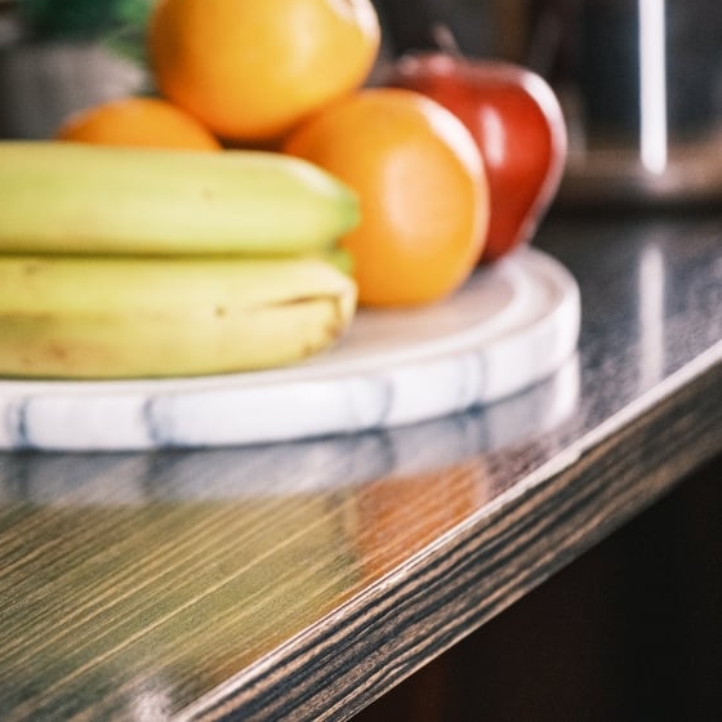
Q: If I'm looking through this camera, how far away is the orange fruit near (261, 36) in centimetres? No need to be exact. Tell me briefly.
A: Roughly 114 cm from the viewpoint.
